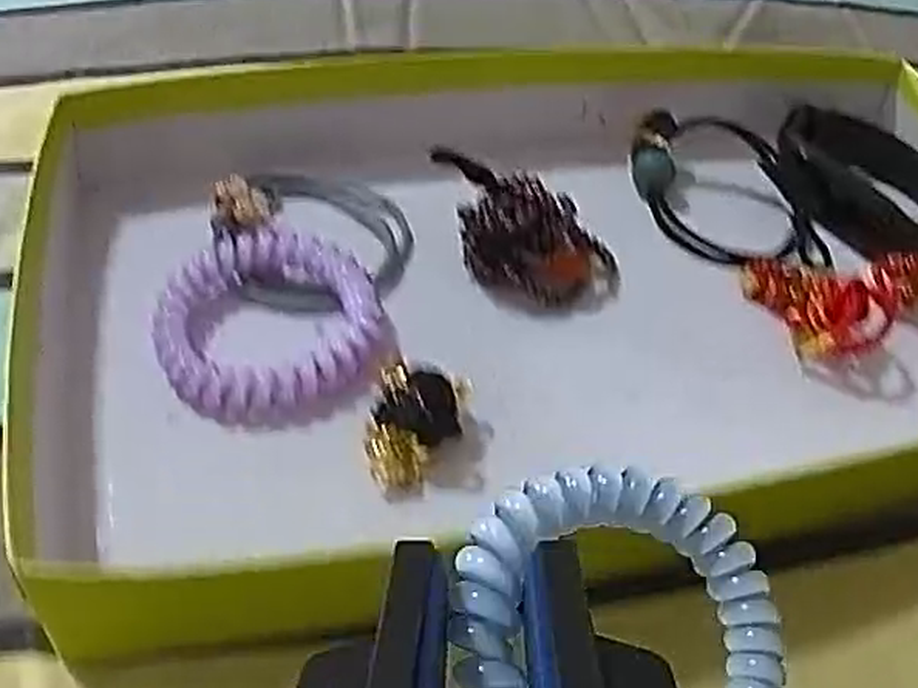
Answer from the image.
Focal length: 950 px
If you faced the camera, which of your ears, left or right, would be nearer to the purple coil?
right
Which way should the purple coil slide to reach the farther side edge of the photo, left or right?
right
